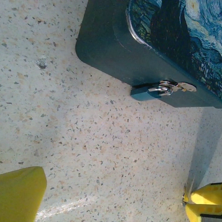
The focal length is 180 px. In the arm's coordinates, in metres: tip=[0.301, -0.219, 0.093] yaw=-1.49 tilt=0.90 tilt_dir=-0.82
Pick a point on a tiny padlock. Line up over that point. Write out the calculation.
Tiny padlock: pixel (156, 90)
Where the gripper would land: (66, 153)
Offset right in the image ≈ 0.074 m
Offset up in the image ≈ 0.058 m
Image right, in the arm's axes = (cos(yaw), sin(yaw)) = (cos(-1.49), sin(-1.49)) = (0.081, -0.997)
Image up, in the arm's axes = (-sin(yaw), cos(yaw)) = (0.997, 0.081)
Move = offset right × image right + offset up × image up = 0.074 × (0.081, -0.997) + 0.058 × (0.997, 0.081) = (0.064, -0.069) m
New position = tip + move = (0.301, -0.219) + (0.064, -0.069) = (0.365, -0.288) m
Distance to move = √(0.064² + (-0.069)²) = 0.094 m
Already lined up (within 0.02 m)? 0.094 ≥ 0.02, so no
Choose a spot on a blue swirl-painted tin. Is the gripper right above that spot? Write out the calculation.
Blue swirl-painted tin: pixel (187, 32)
Where the gripper would land: (66, 153)
Offset right in the image ≈ 0.063 m
Offset up in the image ≈ 0.098 m
Image right, in the arm's axes = (cos(yaw), sin(yaw)) = (cos(-1.49), sin(-1.49)) = (0.081, -0.997)
Image up, in the arm's axes = (-sin(yaw), cos(yaw)) = (0.997, 0.081)
Move = offset right × image right + offset up × image up = 0.063 × (0.081, -0.997) + 0.098 × (0.997, 0.081) = (0.103, -0.055) m
New position = tip + move = (0.301, -0.219) + (0.103, -0.055) = (0.404, -0.274) m
Distance to move = √(0.103² + (-0.055)²) = 0.117 m
Lined up (within 0.02 m)? 0.117 ≥ 0.02, so no
